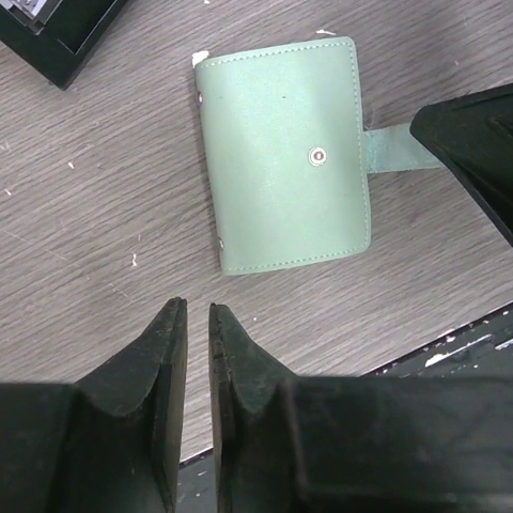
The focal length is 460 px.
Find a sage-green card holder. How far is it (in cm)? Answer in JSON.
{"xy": [292, 152], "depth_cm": 22.2}
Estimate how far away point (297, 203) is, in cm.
22.7
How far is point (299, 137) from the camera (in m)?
0.221
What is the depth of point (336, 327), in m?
0.254
